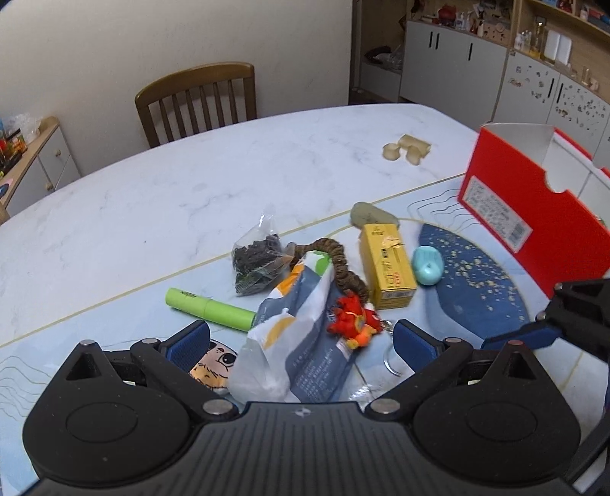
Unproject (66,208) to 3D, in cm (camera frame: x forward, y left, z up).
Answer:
(33.7, 37.6, 7.3)

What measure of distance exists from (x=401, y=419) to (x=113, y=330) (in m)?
0.251

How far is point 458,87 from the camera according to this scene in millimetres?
1697

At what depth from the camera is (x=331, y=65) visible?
43.37 inches

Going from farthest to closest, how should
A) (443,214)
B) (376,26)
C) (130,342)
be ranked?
(376,26) → (443,214) → (130,342)

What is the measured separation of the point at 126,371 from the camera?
7.7 centimetres

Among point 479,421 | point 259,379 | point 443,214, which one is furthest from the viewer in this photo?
point 443,214

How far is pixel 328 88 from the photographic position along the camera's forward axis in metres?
1.181

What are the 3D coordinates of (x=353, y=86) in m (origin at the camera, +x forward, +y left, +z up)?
(2.720, -0.564, 1.837)

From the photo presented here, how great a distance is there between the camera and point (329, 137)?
43.1 centimetres

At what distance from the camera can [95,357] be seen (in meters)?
0.071

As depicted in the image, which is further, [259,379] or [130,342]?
[130,342]

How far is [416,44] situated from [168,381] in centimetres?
272.1

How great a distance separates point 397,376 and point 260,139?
0.389 metres

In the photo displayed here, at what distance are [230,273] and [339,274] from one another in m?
0.106

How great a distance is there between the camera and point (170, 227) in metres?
0.299

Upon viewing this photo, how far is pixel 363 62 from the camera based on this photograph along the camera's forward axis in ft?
8.174

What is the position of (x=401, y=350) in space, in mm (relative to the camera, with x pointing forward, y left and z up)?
(126, -48, -46)

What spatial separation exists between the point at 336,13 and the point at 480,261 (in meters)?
1.241

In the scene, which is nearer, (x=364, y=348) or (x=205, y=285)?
(x=364, y=348)

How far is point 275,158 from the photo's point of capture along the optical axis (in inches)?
15.23

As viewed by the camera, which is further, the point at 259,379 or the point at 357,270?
the point at 357,270

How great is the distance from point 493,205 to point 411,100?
8.174 feet
